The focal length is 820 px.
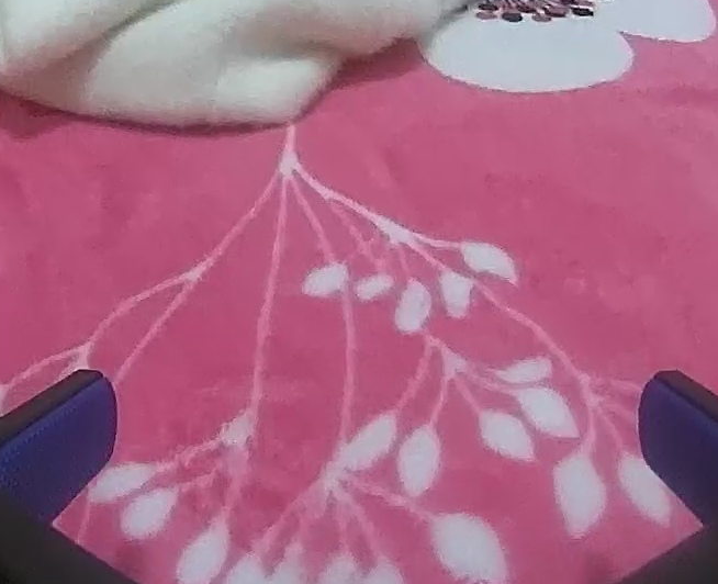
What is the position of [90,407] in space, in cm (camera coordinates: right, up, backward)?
(-4.1, -1.8, -11.9)

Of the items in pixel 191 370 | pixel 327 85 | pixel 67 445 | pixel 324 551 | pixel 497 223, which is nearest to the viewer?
pixel 67 445

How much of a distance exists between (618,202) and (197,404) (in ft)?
0.51

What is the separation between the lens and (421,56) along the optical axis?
1.113 ft

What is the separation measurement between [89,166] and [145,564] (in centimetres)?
16.3

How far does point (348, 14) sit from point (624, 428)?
0.606 feet

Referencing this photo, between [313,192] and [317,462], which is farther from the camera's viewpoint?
[313,192]

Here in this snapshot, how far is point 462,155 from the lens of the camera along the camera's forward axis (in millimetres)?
289

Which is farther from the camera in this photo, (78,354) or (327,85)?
(327,85)

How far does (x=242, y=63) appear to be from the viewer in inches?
11.40

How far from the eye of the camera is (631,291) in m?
0.24

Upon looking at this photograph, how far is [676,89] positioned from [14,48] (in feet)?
0.88

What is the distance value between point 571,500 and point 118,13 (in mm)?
224

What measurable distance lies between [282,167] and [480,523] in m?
0.15

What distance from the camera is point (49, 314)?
0.23 m

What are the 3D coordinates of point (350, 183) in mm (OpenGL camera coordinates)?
(-3, 37, -278)

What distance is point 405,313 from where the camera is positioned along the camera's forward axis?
0.23 metres

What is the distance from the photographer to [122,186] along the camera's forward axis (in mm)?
280

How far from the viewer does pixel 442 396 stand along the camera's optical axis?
213mm

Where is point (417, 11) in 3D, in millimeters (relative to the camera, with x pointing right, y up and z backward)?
(24, 115, -323)

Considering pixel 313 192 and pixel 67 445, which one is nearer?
pixel 67 445

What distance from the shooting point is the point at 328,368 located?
0.720 ft

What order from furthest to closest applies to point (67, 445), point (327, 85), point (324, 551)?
point (327, 85) → point (324, 551) → point (67, 445)
